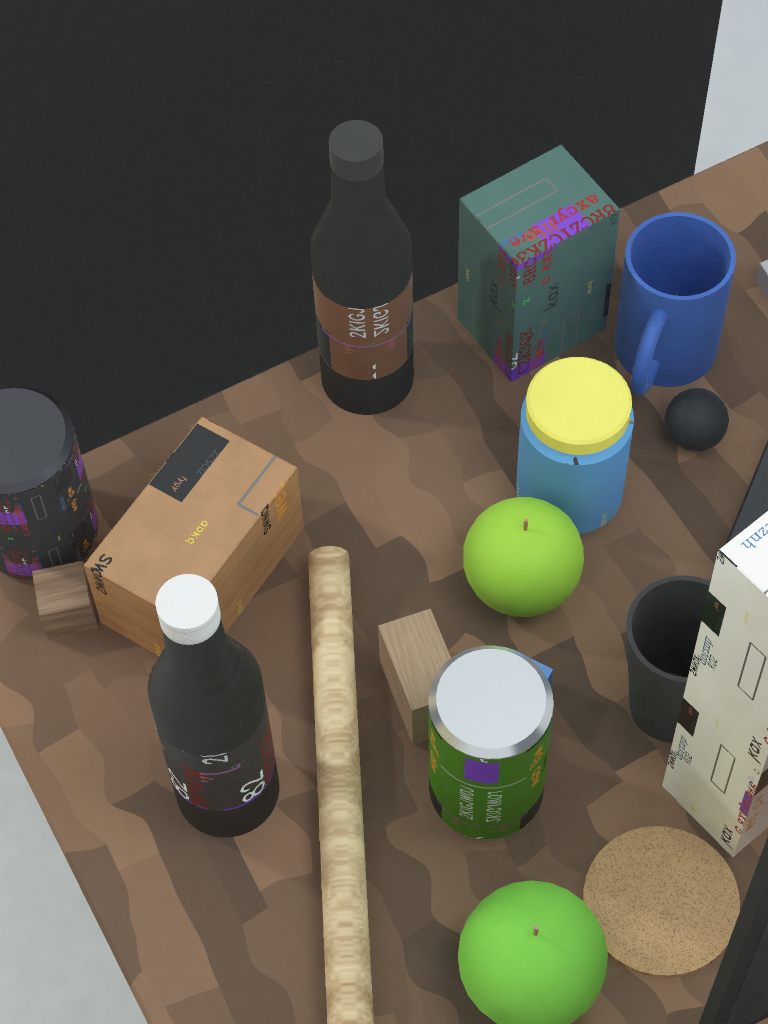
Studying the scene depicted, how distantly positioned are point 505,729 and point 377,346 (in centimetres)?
29.0

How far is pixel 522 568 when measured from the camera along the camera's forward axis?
120.7cm

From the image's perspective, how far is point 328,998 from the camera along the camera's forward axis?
1.123 m

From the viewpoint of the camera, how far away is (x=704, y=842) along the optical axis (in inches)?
46.43

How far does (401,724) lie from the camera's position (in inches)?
48.22

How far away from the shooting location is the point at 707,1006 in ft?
3.289

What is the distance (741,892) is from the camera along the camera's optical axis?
1.168 meters

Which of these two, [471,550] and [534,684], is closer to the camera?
[534,684]

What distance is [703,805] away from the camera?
1167 mm

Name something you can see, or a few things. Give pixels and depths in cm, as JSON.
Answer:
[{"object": "jar", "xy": [576, 440], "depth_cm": 119.6}, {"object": "bottle", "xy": [362, 280], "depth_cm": 121.4}]

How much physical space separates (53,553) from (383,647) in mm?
210

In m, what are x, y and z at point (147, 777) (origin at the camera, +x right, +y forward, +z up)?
(-0.137, 1.211, -0.154)

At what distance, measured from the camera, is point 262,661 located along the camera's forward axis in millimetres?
1248

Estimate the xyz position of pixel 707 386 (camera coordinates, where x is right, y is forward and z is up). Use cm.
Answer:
(20.8, 134.1, 8.1)

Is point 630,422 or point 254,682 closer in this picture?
point 254,682

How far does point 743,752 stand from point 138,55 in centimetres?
76.3

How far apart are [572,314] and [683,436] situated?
0.107 meters

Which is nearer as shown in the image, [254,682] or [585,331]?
[254,682]
